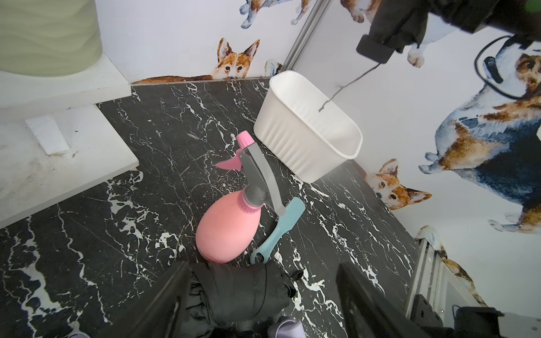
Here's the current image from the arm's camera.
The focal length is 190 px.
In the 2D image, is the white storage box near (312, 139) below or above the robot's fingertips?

Above

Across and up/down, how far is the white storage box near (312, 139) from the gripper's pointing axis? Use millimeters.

Right 99 mm / down 41 mm

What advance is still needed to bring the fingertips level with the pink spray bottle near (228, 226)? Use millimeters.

113 mm

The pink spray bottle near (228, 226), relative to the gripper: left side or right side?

Left

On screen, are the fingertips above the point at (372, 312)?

Yes

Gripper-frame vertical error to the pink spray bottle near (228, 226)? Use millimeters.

Down 79 mm

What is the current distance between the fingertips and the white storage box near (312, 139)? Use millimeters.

322 mm

